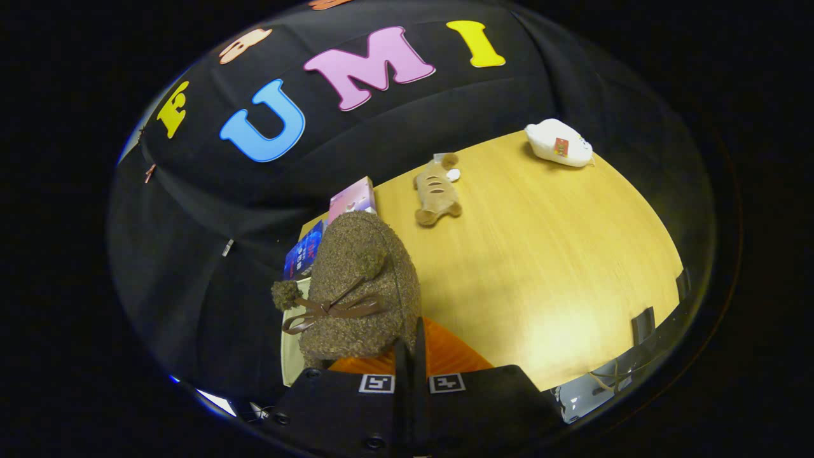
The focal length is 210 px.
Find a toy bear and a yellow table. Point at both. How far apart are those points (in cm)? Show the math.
Toy bear: at (438, 190), depth ≈ 50.3 cm
Yellow table: at (547, 267), depth ≈ 33.2 cm
Gap in the image plane ≈ 27.4 cm
Depth gap = 50.3 − 33.2 = 17.1 cm
Distance = √(gap in the image plane² + depth gap²) = √(27.4² + 17.1²) = 32.3 cm
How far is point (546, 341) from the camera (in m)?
0.252
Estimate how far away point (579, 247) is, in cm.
31.5
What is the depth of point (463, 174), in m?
0.605
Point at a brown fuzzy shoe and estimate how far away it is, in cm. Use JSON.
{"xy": [360, 286], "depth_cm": 12.2}
